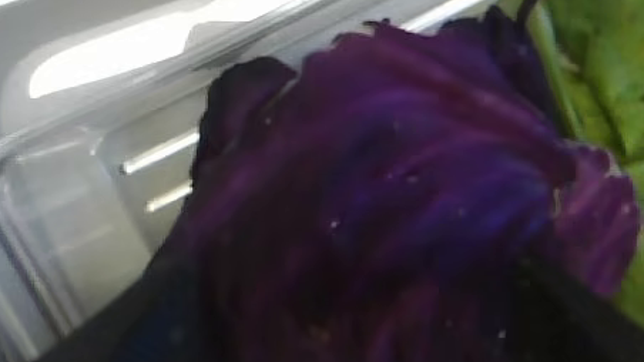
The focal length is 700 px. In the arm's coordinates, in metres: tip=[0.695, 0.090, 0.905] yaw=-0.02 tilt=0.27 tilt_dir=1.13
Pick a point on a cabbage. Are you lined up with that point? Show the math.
Cabbage: pixel (374, 191)
Going straight down, the gripper lands at: (350, 293)
Error right in the picture ≈ 0.006 m
Error up in the picture ≈ 0.018 m
Picture right, in the arm's axes = (cos(yaw), sin(yaw)) = (cos(-0.02), sin(-0.02)) = (1.000, -0.020)
Picture up, in the arm's axes = (-sin(yaw), cos(yaw)) = (0.020, 1.000)
Move = error right * picture right + error up * picture up = 0.006 * (1.000, -0.020) + 0.018 * (0.020, 1.000) = (0.006, 0.018) m
Target = tip + move = (0.695, 0.090) + (0.006, 0.018) = (0.701, 0.108) m
Distance to move = sqrt(0.006^2 + 0.018^2) = 0.019 m
Lined up (within 0.02 m)? 0.019 < 0.02, so yes
